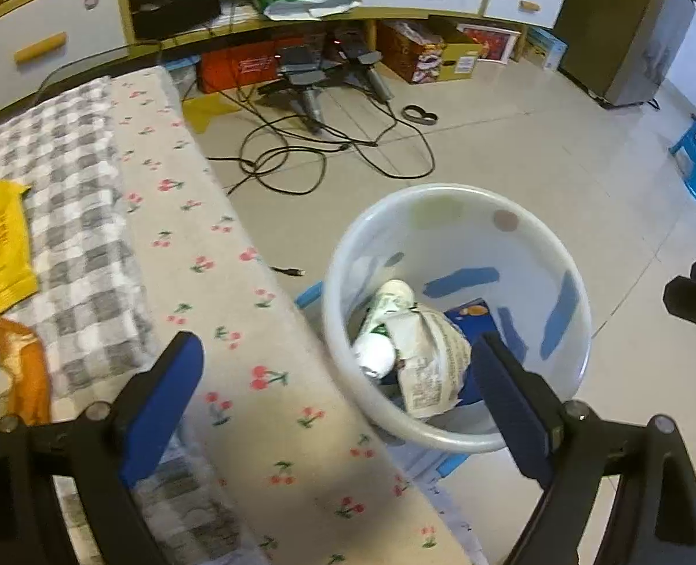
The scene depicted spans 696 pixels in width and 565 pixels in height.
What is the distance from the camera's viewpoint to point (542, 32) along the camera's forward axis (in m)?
1.090

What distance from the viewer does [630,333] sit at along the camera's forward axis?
1.873ft

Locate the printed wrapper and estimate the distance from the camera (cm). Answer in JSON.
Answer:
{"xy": [431, 369], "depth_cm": 26.0}

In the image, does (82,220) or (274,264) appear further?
(274,264)

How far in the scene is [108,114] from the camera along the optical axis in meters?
0.239

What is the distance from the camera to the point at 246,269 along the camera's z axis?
193mm

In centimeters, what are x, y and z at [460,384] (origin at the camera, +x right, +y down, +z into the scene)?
(9.0, 8.4, 27.0)

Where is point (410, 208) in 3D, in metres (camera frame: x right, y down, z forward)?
(0.044, -0.052, 0.248)

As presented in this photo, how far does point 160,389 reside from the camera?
0.081 meters

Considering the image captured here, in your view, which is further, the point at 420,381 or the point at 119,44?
the point at 119,44

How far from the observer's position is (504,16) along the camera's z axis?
86.4 cm

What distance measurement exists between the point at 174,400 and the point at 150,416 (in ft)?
0.045

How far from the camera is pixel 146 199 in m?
0.206

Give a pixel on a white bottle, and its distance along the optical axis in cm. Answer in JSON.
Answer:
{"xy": [379, 334], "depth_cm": 27.8}

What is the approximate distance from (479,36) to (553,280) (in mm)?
1155

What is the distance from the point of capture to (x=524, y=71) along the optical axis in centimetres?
111.3

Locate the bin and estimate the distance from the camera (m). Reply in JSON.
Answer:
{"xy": [541, 248], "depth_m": 0.241}

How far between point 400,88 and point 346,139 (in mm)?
303

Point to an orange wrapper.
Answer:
[25,369]

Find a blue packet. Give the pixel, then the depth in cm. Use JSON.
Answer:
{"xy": [477, 314], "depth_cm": 30.7}

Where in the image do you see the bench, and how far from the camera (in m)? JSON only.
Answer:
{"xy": [211, 294], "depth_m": 0.182}

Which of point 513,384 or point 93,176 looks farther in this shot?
point 93,176

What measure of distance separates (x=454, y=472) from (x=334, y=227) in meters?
0.431
